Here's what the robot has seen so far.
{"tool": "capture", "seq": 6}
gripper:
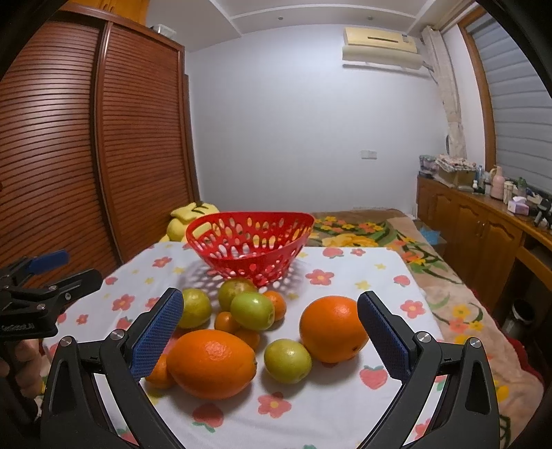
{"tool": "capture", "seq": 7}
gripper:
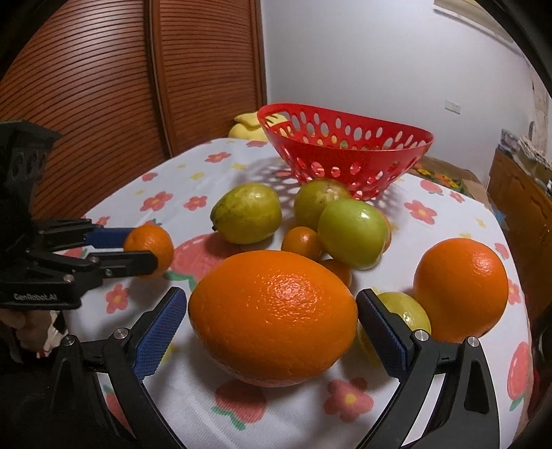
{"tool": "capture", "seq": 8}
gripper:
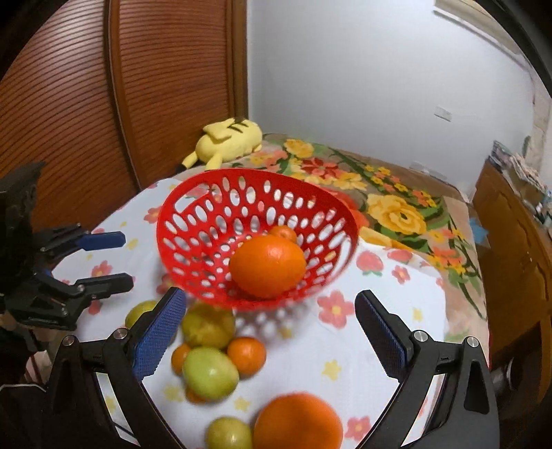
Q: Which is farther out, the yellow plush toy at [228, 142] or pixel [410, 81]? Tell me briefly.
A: It would be pixel [410, 81].
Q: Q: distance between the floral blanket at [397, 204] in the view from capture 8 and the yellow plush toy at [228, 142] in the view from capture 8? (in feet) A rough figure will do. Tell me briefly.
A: The distance is about 3 ft.
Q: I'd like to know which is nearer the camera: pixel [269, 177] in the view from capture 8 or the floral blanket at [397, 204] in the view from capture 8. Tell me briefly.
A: Pixel [269, 177] in the view from capture 8 is closer.
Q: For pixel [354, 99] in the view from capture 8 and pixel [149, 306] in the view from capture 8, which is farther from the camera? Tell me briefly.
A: Pixel [354, 99] in the view from capture 8, by depth.
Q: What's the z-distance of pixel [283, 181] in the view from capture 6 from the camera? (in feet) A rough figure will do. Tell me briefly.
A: Roughly 7 ft.
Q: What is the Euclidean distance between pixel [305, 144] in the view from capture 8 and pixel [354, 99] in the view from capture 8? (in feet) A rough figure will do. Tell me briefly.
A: Roughly 3 ft.
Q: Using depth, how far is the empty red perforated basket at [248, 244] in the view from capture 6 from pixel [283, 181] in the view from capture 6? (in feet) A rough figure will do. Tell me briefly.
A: Close to 6 ft.
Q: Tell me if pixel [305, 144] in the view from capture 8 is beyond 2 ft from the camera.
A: yes
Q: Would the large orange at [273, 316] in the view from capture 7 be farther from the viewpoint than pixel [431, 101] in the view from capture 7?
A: no
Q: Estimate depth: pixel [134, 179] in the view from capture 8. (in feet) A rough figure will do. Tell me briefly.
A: Depth: 3 ft.
